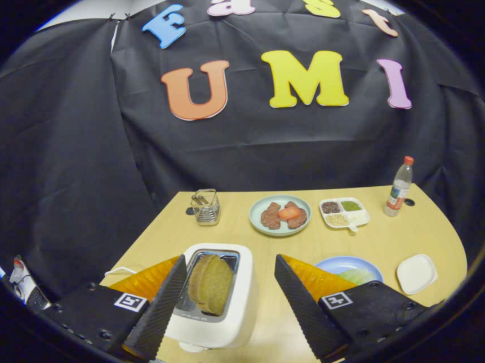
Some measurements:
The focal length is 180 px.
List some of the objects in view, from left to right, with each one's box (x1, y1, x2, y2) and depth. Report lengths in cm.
1. orange letter U: [161, 60, 229, 120]; 73.6 cm
2. bread slice: [188, 254, 233, 316]; 18.9 cm
3. metal wire basket: [191, 189, 220, 226]; 56.3 cm
4. light blue plate: [249, 195, 312, 236]; 61.4 cm
5. cooked meat piece: [261, 203, 281, 230]; 56.3 cm
6. yellow letter M: [261, 50, 349, 107]; 58.1 cm
7. blue plate: [315, 256, 384, 283]; 34.3 cm
8. white divided dish: [319, 197, 370, 232]; 48.4 cm
9. green lettuce: [338, 268, 376, 285]; 27.8 cm

